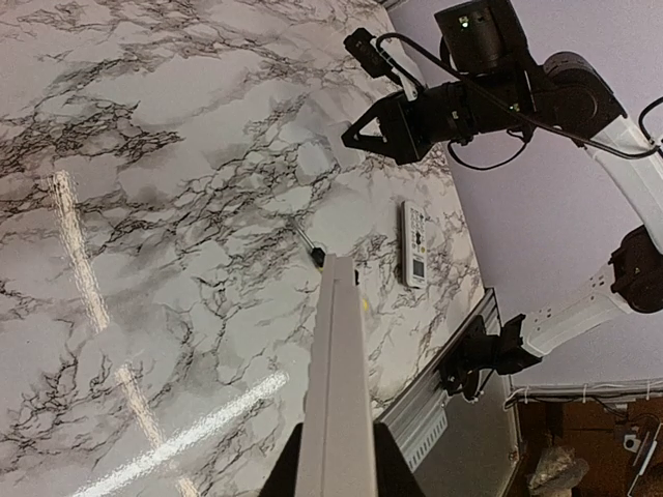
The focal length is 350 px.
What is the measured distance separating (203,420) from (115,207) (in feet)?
0.645

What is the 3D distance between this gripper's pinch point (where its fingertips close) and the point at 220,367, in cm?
23.0

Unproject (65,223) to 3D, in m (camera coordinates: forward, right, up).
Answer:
(0.215, -0.212, 0.025)

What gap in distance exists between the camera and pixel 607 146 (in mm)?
233

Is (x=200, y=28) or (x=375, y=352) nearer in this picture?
(x=200, y=28)

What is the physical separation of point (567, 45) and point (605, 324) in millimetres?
584

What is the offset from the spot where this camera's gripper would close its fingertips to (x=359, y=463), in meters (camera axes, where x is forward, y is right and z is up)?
(-0.033, 0.003, 0.013)

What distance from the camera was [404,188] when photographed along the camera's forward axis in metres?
0.555

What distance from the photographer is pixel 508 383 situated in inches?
30.48

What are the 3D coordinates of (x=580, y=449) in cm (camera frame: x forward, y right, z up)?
(175.6, 166.8, -133.6)

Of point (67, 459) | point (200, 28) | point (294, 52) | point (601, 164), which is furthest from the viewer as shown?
point (294, 52)

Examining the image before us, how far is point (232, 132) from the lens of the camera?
13.41 inches

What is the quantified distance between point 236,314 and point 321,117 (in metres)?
0.281

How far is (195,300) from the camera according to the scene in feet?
0.944

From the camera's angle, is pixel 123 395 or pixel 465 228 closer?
pixel 123 395

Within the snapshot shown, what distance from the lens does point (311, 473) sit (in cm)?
5.8

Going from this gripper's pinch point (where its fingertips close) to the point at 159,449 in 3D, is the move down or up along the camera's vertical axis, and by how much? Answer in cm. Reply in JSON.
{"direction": "down", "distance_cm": 10.8}

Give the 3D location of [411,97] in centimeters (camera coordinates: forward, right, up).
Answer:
(31.0, 7.1, 15.2)

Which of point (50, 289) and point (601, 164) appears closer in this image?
point (50, 289)

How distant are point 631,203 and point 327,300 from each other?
331 millimetres

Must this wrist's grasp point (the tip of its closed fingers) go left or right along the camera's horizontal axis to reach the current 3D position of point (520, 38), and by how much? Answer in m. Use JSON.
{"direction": "right", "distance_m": 0.146}

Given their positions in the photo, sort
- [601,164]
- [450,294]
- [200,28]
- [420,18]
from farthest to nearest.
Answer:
1. [420,18]
2. [450,294]
3. [200,28]
4. [601,164]

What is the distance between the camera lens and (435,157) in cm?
66.3

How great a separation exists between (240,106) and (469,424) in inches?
26.00

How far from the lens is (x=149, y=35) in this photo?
27.8 centimetres

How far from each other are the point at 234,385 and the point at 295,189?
0.723 ft

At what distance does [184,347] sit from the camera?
272mm
